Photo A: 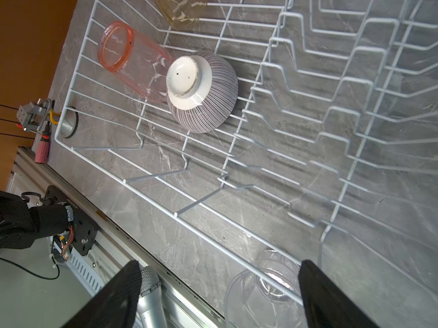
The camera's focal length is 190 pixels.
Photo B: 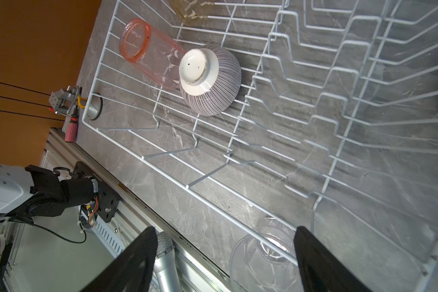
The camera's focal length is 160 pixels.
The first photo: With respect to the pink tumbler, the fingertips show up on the right side of the frame.
